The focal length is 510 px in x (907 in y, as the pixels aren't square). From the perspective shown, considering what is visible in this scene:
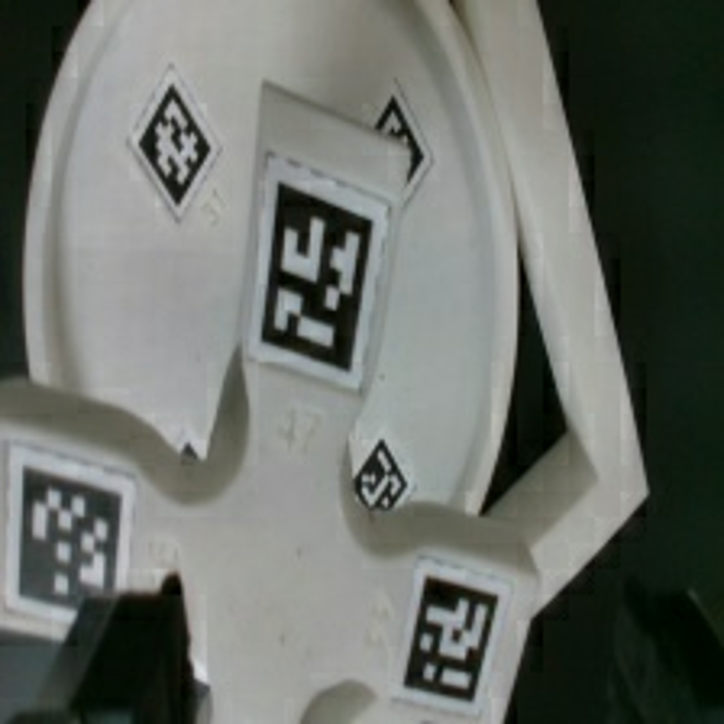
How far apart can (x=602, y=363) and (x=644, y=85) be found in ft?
0.24

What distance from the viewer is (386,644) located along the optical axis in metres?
0.13

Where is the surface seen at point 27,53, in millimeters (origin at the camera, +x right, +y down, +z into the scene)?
(-133, -67, 200)

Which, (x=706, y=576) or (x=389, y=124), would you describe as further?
(x=706, y=576)

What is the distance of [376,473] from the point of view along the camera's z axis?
248 mm

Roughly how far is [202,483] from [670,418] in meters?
0.24

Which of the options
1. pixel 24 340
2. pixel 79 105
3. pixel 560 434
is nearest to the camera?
pixel 79 105

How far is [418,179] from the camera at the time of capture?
0.22 meters

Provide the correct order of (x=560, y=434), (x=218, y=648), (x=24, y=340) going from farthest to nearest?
(x=560, y=434) > (x=24, y=340) > (x=218, y=648)

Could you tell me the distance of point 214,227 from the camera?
217 millimetres

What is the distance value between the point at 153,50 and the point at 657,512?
27.6cm

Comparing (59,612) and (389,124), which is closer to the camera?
(59,612)

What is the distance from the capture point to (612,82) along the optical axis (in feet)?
0.75

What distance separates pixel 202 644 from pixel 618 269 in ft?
0.70

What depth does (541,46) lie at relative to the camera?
19.6 centimetres

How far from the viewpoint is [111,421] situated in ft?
0.39

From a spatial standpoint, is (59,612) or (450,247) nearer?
(59,612)

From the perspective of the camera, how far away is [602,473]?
236 millimetres

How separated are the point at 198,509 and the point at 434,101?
0.15m

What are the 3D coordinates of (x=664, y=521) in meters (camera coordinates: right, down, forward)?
(0.161, 0.051, 0.277)

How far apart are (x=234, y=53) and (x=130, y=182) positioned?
5.2 centimetres

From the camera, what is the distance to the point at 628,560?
0.915 ft

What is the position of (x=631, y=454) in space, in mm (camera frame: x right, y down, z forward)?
(122, 25, 235)
